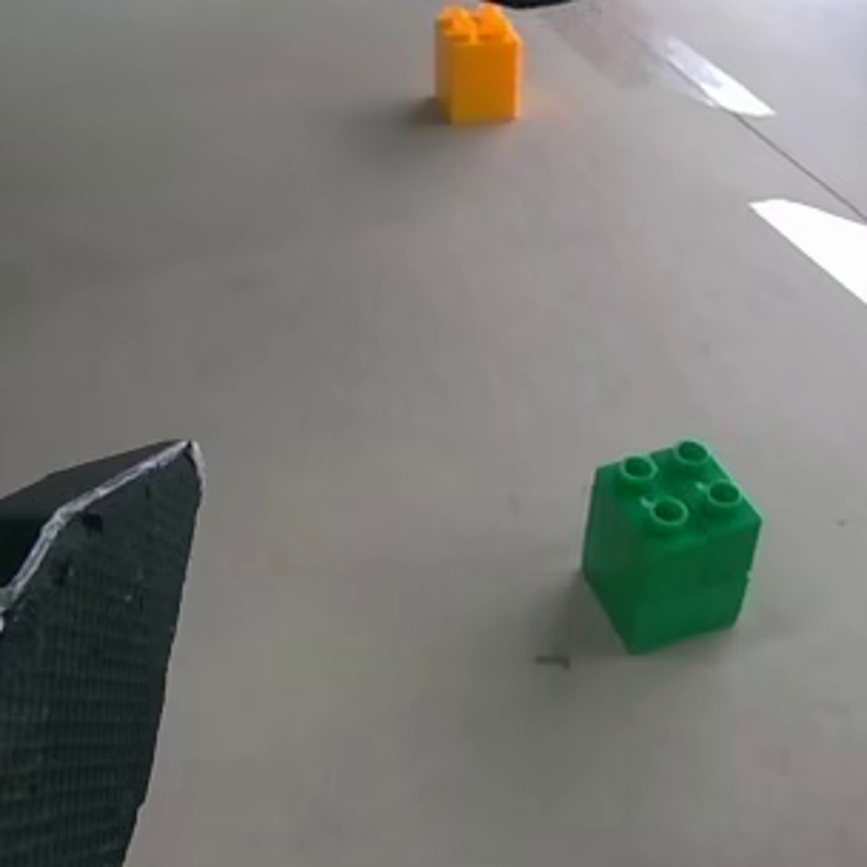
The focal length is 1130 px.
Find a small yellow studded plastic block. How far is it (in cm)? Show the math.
Location: (477, 41)
Opposite edges: (437, 65), (520, 65)
Size in the image = 520 - 437 = 83 px
Physical size ≈ 3.6 cm
Distance from the camera = focal length × physical size / size in the image = 1130 × 3.6 / 83 = 49.0 cm
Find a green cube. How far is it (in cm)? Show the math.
Location: (674, 531)
Opposite edges: (645, 458), (699, 633)
Size in the image = √((699 - 645)² + (633 - 458)²) = 183 px
Physical size ≈ 4.5 cm
Distance from the camera = focal length × physical size / size in the image = 1130 × 4.5 / 183 = 27.8 cm
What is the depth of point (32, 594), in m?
0.07
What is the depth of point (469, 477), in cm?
31.6
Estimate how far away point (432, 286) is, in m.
0.39
